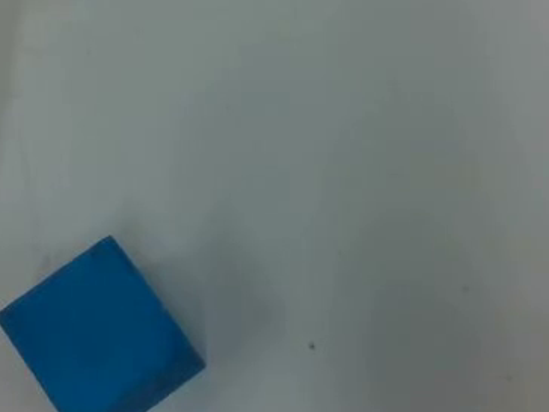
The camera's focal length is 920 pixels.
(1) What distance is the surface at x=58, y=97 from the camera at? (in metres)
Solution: Approx. 0.39 metres
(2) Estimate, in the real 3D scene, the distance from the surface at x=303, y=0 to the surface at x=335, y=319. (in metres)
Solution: Approx. 0.14 metres
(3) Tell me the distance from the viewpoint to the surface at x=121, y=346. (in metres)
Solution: Approx. 0.30 metres
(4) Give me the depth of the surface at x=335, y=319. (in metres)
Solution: Approx. 0.36 metres
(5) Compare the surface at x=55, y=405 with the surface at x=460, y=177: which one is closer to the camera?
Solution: The surface at x=55, y=405
